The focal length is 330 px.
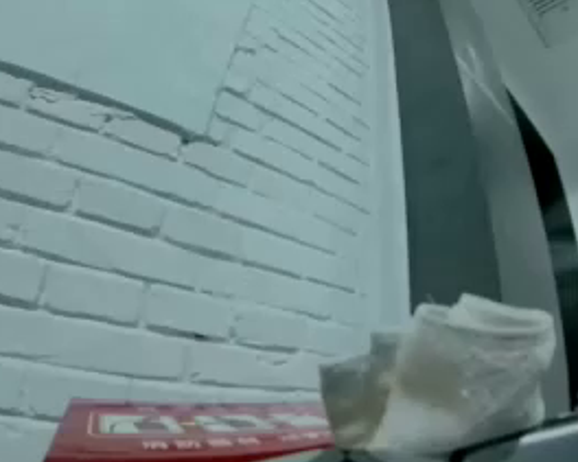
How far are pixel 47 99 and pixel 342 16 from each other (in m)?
0.879

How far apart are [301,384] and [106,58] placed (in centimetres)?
61.6

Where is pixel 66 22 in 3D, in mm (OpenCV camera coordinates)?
(-372, -356, 475)

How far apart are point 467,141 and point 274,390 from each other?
620mm

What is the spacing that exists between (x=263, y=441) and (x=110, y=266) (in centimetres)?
30.8

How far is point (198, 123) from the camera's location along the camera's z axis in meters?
0.549

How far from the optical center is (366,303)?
2.036 ft

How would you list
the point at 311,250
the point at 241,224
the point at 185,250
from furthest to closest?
the point at 311,250, the point at 241,224, the point at 185,250

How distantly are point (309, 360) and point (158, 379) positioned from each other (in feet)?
0.787

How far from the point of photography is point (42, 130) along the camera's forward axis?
413 mm

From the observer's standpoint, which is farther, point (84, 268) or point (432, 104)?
point (432, 104)

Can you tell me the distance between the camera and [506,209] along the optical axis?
0.600 meters

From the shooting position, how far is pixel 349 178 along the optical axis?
71.6cm

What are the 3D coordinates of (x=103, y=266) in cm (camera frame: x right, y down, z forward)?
(-23.9, 3.9, 40.3)

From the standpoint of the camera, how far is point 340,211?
0.666 metres

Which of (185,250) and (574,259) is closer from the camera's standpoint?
(185,250)

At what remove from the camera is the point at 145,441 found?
0.183 metres

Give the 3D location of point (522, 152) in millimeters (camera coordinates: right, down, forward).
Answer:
(677, -257, 843)

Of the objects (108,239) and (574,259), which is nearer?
(108,239)

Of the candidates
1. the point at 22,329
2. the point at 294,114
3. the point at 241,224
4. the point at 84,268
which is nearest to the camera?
the point at 22,329

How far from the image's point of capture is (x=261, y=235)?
1.794ft

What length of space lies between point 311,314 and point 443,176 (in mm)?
413

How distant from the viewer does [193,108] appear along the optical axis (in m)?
0.554
